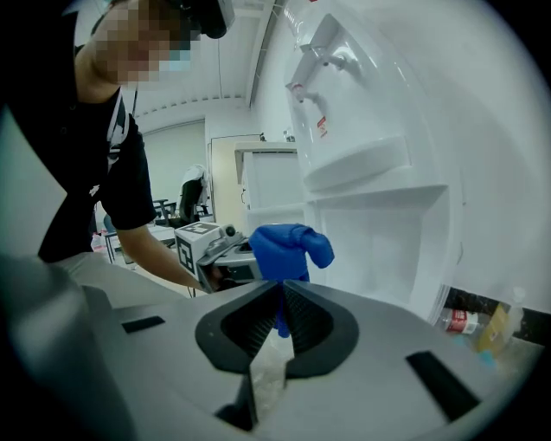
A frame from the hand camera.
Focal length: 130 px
### quick check: the point at <191, 119> or the point at <360, 122> closer to cam? Reply in plain English.
The point at <360, 122> is nearer the lens.

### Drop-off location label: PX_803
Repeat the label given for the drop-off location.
The drop-off location label is PX_803.

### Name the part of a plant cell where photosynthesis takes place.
The chloroplast

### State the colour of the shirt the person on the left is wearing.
The person's shirt is mainly black.

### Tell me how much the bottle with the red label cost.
The photo can't show what the bottle cost, so I can't tell.

### Distance from camera to the spot at <284, 247>: does it exceed 15 centimeters?
no

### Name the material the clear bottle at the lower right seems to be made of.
Clear plastic

